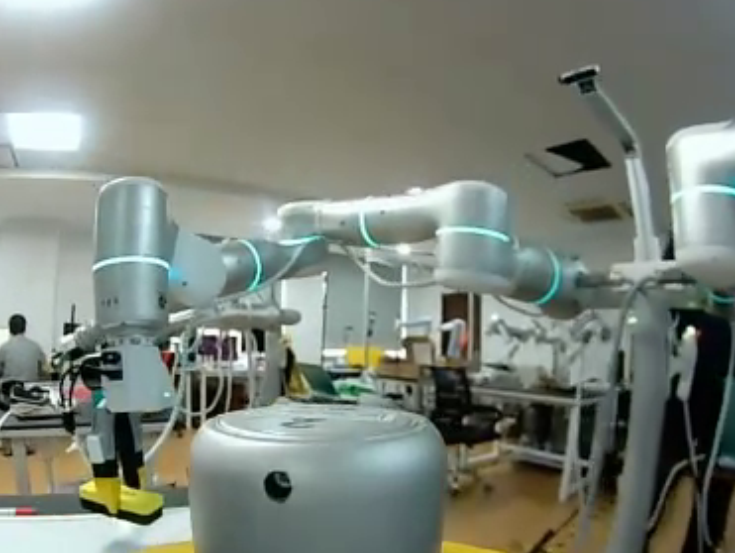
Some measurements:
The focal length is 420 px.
From where this photo was taken, how far away is the point at (230, 161)? In meters, please. Answer in a sentence. It's roughly 3.52m from the lens.
Now determine: the point at (238, 369) or the point at (123, 474), which is farther from the camera? Answer in a sentence. The point at (238, 369) is further away.
Measure the point at (8, 137) to the point at (230, 161), straight line. In meters, please. Tell me briefly. Around 1.99m.
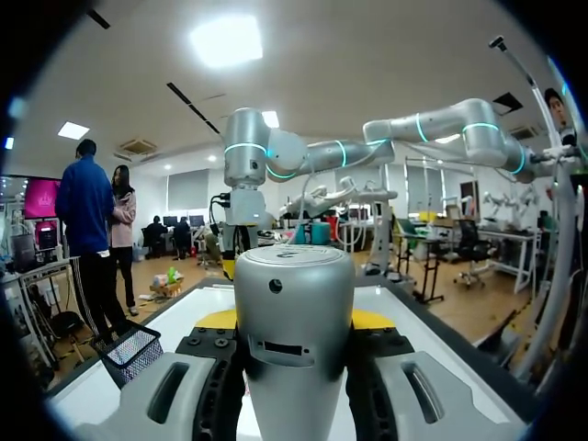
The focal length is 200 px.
From where this photo was taken, how far away is the point at (364, 258)? In meters, please. Answer in a sentence. It's roughly 3.90m from the lens.
Now determine: the point at (400, 175) or the point at (424, 91), which is farther from the camera? Answer in a sentence. The point at (400, 175) is further away.
Measure the point at (424, 91) to the point at (400, 175), straight line. In meters, please. Tell me briefly. Around 2.91m.
